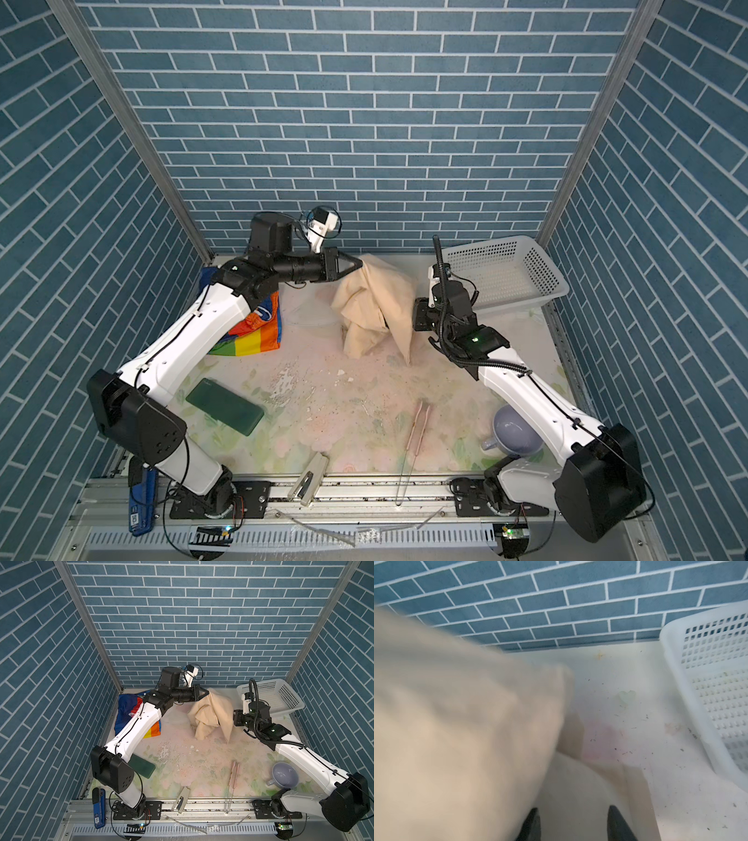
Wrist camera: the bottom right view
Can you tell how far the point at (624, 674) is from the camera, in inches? 16.3 in, roughly.
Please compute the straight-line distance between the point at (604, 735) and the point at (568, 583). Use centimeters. Somewhere around 31.4 cm.
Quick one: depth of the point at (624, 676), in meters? The camera is 0.412 m from the point at (624, 676).
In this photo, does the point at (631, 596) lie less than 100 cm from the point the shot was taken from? yes
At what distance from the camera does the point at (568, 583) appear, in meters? Its depth is about 0.411 m.
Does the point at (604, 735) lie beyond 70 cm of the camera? no
